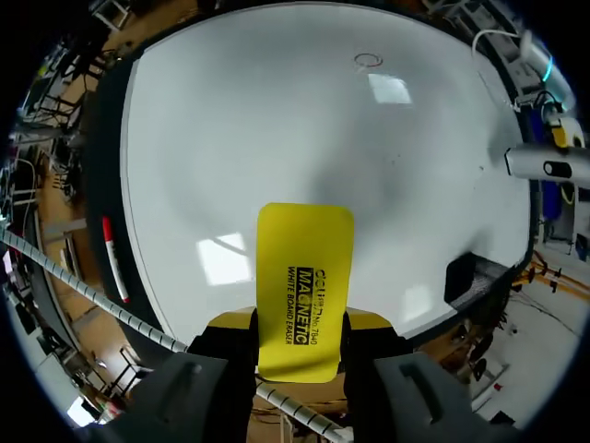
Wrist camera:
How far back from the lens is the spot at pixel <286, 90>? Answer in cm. The depth is 18.7 cm.
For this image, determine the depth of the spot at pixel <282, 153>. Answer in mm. Maybe 198 mm.
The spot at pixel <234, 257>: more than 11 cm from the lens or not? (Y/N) Y
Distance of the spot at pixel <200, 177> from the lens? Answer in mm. Somewhere near 195 mm.
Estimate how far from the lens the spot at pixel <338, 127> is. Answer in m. Looks like 0.196 m.
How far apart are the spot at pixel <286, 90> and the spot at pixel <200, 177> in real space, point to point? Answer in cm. About 14.1 cm, straight-line.
